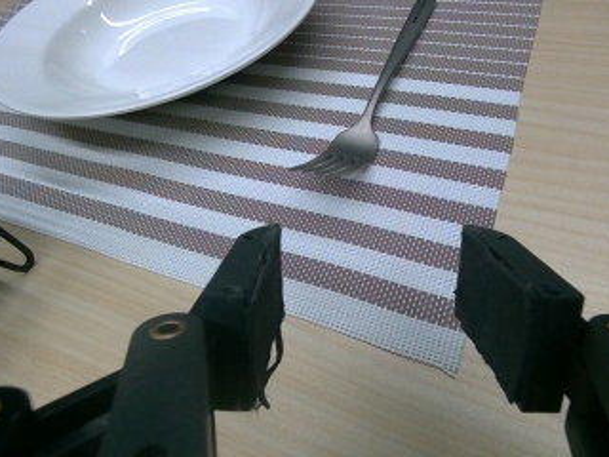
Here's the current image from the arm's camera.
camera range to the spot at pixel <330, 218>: 18.3 centimetres
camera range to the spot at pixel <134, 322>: 17.3 centimetres
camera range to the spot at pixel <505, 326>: 7.6 centimetres
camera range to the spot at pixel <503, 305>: 7.6 centimetres
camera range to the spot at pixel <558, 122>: 18.9 centimetres
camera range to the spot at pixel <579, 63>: 21.0 centimetres
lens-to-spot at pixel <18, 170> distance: 24.9 centimetres
